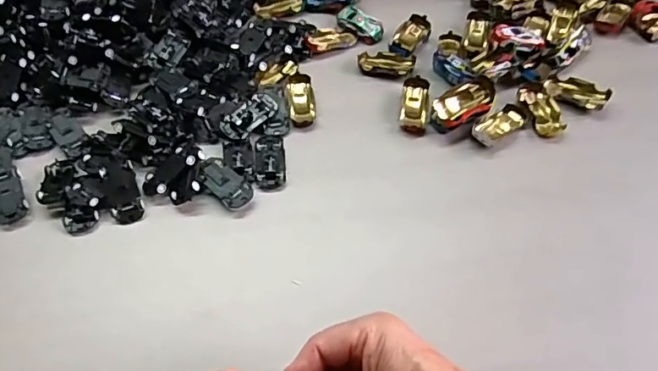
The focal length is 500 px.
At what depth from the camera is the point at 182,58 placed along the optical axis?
570 mm

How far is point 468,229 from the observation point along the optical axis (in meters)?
0.474

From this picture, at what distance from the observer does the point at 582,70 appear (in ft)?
1.882

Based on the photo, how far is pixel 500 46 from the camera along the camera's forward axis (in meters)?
0.564

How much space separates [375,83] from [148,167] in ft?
0.846

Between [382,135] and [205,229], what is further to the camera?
[382,135]

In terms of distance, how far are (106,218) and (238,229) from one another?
12.6 centimetres

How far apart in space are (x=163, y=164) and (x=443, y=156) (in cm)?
27.8

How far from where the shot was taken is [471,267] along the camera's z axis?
0.457m

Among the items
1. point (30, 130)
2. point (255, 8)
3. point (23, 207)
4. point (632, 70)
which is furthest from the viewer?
point (255, 8)

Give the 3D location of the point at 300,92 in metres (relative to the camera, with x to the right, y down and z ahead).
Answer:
(-0.032, -0.101, 0.555)

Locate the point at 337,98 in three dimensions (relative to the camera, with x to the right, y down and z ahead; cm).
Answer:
(0.8, -9.3, 54.8)

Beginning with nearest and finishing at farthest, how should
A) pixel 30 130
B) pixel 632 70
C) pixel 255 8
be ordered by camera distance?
pixel 30 130, pixel 632 70, pixel 255 8

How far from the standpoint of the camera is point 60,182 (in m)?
0.471

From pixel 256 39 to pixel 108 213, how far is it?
267 millimetres

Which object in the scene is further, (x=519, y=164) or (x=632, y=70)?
(x=632, y=70)

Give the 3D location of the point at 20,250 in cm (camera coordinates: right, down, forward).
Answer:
(-28.6, 6.0, 44.6)

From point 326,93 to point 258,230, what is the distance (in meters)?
0.178

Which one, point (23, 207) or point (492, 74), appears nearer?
point (23, 207)

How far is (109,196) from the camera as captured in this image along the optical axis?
0.459 metres

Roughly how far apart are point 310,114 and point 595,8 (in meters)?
0.364

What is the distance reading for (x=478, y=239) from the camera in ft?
1.544

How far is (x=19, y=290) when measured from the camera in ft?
1.402
